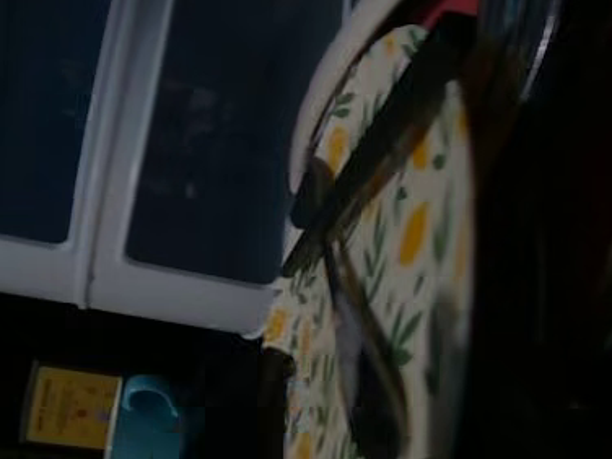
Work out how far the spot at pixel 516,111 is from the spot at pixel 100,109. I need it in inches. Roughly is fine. 8 inches
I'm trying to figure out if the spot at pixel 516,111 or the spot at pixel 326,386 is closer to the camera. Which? The spot at pixel 516,111
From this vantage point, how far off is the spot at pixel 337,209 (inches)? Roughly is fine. 7 inches
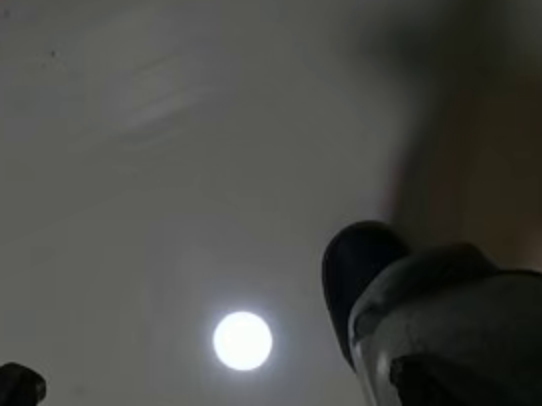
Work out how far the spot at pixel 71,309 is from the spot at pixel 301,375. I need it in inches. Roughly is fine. 8 inches
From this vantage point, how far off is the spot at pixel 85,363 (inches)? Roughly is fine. 26 inches
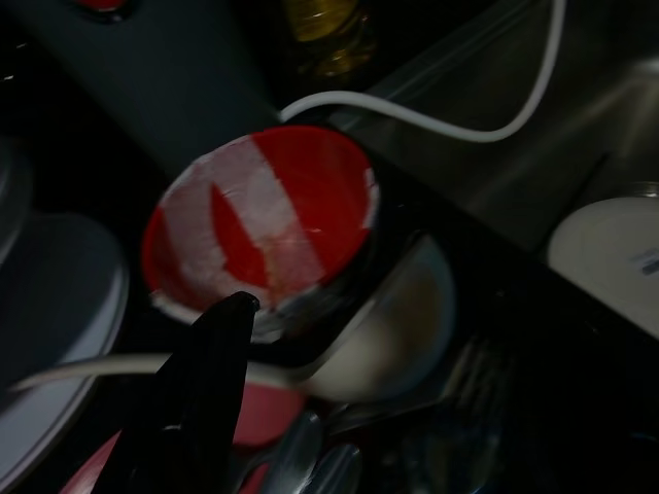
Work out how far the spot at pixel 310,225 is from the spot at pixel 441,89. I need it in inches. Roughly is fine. 9 inches
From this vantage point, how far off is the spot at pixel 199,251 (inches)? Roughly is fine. 10 inches
